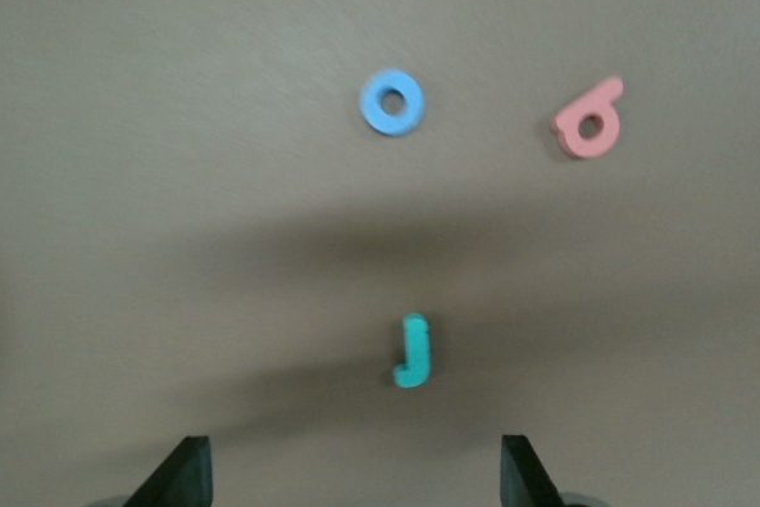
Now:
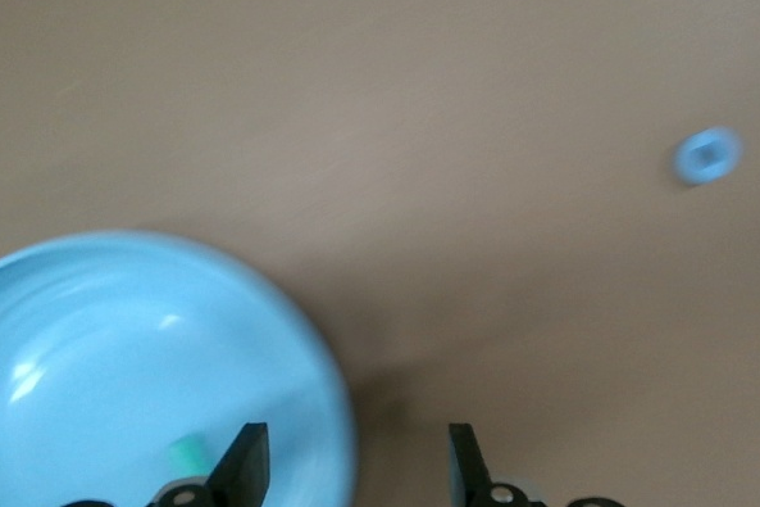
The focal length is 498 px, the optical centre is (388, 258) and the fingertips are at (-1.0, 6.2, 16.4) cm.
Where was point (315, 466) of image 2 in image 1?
out of view
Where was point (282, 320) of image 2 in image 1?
out of view
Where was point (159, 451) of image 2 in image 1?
out of view
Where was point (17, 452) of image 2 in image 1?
out of view
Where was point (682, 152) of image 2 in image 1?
[366, 89]
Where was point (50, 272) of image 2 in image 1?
out of view
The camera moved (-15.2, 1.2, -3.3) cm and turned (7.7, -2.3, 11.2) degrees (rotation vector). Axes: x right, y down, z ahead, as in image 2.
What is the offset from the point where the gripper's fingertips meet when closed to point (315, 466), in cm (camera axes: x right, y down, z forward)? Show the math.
Same point in image 1: out of view, so can't triangulate
Depth by eye ≈ 22.5 cm
Right of the camera = (x − centre x) × depth / focal length = (315 − 388) × 22.5 / 498 = -3.3 cm
Down from the camera = (y − centre y) × depth / focal length = (466 − 258) × 22.5 / 498 = 9.4 cm
Offset = (right, down, depth) − fingertips = (-3.3, 9.4, 22.5) − (-1.0, 6.2, 16.4) = (-2.3, 3.2, 6.1) cm
Between the fingers? no
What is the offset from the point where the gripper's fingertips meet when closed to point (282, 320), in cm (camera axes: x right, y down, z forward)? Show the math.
Same point in image 1: out of view, so can't triangulate
Depth by eye ≈ 21.8 cm
Right of the camera = (x − centre x) × depth / focal length = (282 − 388) × 21.8 / 498 = -4.6 cm
Down from the camera = (y − centre y) × depth / focal length = (320 − 258) × 21.8 / 498 = 2.7 cm
Offset = (right, down, depth) − fingertips = (-4.6, 2.7, 21.8) − (-1.0, 6.2, 16.4) = (-3.6, -3.5, 5.4) cm
Between the fingers? no
